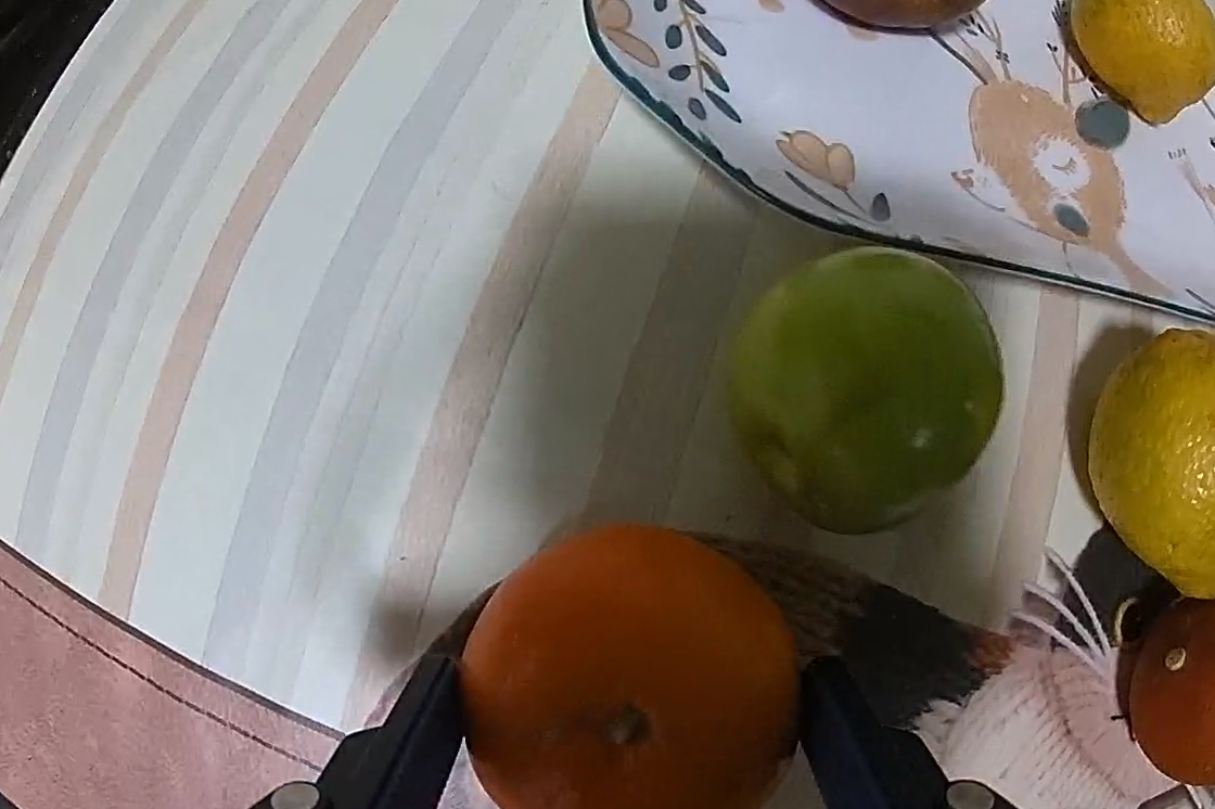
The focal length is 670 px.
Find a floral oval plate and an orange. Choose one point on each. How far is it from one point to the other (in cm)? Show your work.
Floral oval plate: at (969, 139), depth ≈ 15.3 cm
Orange: at (631, 667), depth ≈ 9.7 cm
Gap in the image plane ≈ 16.0 cm
Depth gap = 15.3 − 9.7 = 5.6 cm
Total distance = √(gap in the image plane² + depth gap²) = √(16.0² + 5.6²) = 17.0 cm
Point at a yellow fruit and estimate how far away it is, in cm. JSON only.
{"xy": [1192, 447], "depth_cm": 10.6}
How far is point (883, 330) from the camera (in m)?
0.102
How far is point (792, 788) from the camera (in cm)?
14.4
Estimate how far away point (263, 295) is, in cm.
14.8
